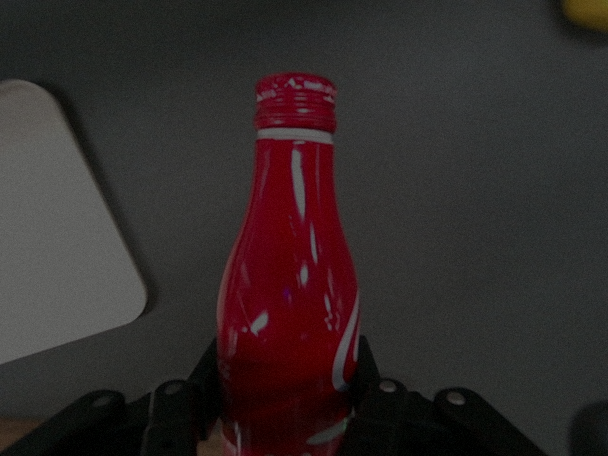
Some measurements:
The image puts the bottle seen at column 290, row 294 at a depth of 4.5 in.
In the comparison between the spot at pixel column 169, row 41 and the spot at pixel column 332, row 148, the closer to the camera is the spot at pixel column 332, row 148.
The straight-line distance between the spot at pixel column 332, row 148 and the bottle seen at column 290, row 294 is 2.0 in.
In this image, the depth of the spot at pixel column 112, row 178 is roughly 15.1 in.
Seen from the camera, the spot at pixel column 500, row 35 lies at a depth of 13.7 in.
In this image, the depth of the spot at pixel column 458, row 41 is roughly 13.8 in.
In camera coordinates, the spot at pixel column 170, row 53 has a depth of 14.0 in.
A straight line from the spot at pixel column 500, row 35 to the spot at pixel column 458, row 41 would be 1.6 in long.
